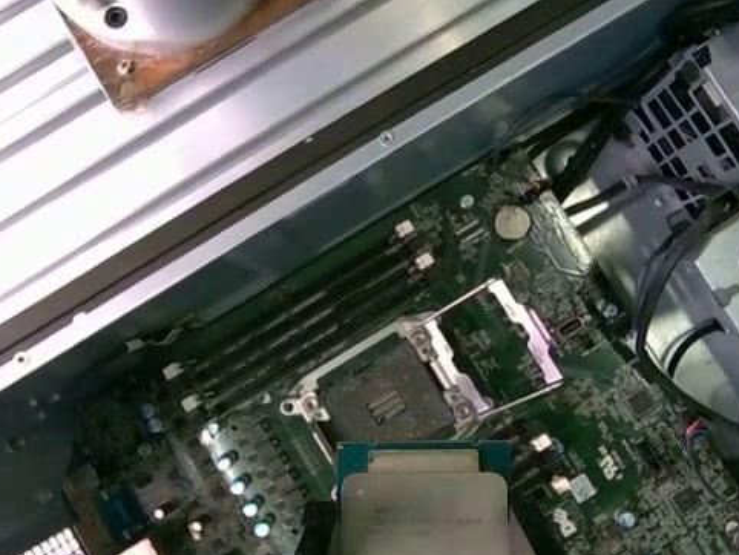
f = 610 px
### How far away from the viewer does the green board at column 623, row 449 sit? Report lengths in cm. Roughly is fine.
33 centimetres

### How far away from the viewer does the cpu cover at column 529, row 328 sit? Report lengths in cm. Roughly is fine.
29 centimetres

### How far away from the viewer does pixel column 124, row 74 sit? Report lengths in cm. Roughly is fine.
37 centimetres

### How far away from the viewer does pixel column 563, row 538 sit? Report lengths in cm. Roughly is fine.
33 centimetres

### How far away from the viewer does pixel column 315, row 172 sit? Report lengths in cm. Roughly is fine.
20 centimetres

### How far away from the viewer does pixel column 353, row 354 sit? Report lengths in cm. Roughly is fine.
34 centimetres

